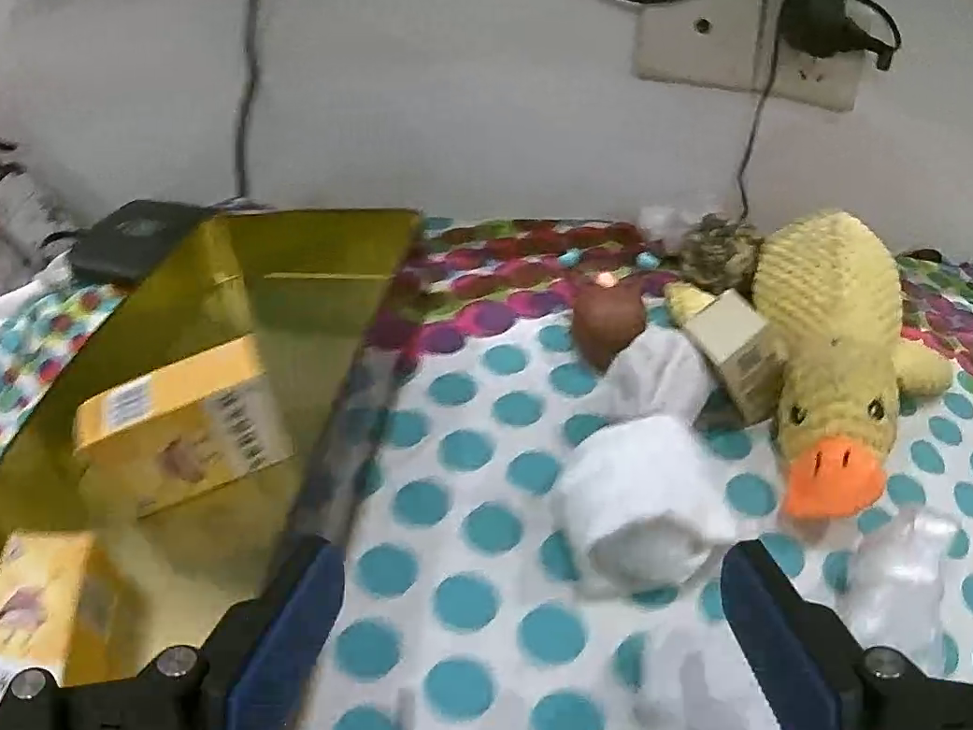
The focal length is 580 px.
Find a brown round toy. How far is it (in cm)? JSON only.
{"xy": [605, 314], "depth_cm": 28.1}
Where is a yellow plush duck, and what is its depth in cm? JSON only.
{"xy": [828, 280], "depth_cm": 26.5}
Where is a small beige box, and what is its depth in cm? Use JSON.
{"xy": [735, 339], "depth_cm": 23.1}
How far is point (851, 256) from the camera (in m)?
0.268
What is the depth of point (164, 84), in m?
0.348
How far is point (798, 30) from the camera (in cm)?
28.5
